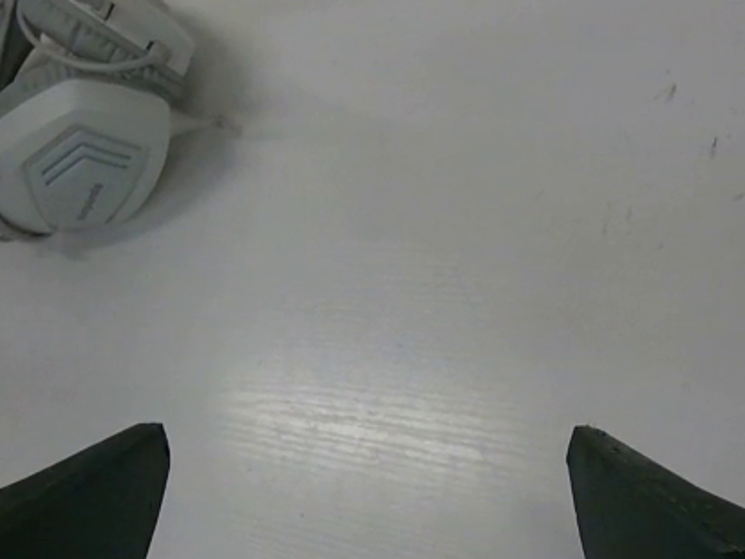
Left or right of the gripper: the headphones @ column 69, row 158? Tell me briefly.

Left, I think.

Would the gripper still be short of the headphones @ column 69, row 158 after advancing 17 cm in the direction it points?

Yep.

